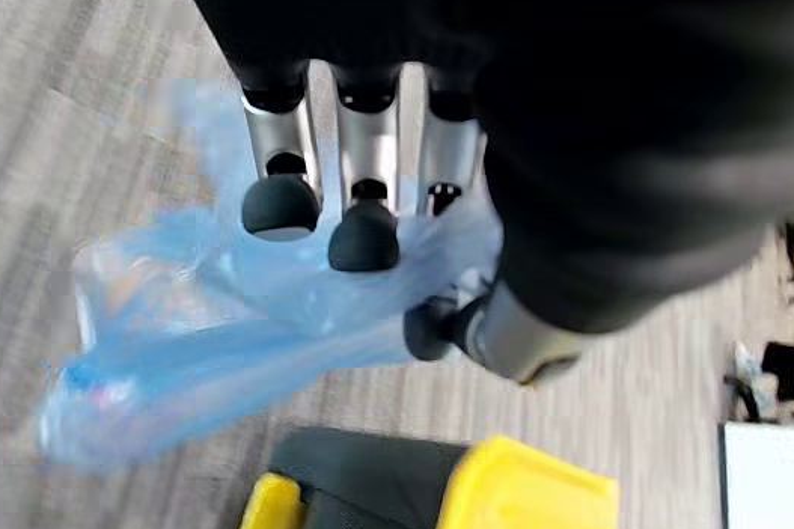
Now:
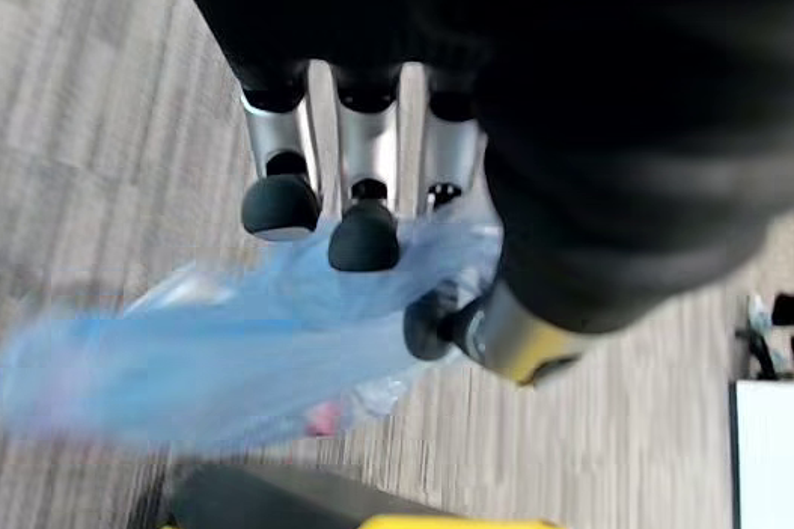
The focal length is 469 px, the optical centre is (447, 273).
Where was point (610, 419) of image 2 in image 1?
[618, 441]
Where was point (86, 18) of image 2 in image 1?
hidden
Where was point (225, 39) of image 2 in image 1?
on the gripper
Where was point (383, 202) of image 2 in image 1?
on the gripper
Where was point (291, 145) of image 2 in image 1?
on the gripper
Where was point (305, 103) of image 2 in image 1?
on the gripper
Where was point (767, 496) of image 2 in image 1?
out of view
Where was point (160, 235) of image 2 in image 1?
hidden
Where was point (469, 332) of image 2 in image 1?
on the gripper
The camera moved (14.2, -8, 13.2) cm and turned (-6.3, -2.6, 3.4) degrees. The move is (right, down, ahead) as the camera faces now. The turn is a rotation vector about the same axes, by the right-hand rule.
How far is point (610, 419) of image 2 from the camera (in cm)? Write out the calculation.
In image 1: (618, 441)
Lens distortion: small
Corrected for the turn = (618, 441) rotated by (6.3, 2.6, -3.4) degrees = (645, 376)
Shift in y = 376 - 419 = -43 px
Pixels from centre = 376 - 273 = 103 px
Depth = (focal length * move down - pixels from centre * move ahead) / shift = (469 * (-8) - 103 * 13.2) / (-43) = (-3752 - 1359.6) / (-43) = -5111.6 / (-43) = 118.9 cm
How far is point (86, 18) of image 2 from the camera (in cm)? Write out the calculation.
In image 1: hidden, so can't triangulate
Estimated depth: about 52.0 cm
